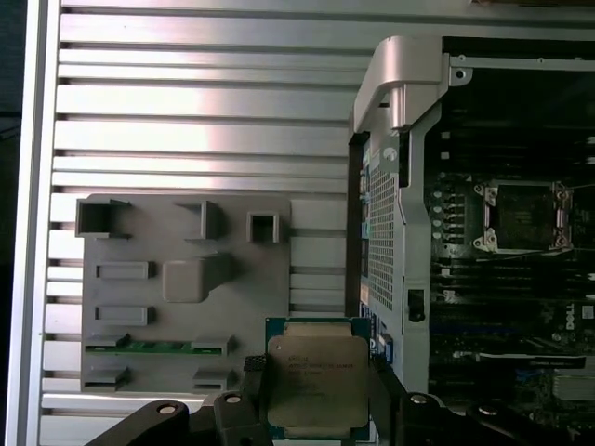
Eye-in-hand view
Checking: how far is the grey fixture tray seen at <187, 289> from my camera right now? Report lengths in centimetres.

25 centimeters or so.

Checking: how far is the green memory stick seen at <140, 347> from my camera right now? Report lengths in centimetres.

Maybe 37 centimeters.

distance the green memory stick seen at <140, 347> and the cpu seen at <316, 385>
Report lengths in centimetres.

About 28 centimeters.

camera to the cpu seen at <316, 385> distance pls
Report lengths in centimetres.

15 centimeters from the camera.

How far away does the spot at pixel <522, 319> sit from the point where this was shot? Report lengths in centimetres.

Depth: 37 centimeters.

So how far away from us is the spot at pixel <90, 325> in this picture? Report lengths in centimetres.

The depth is 38 centimeters.

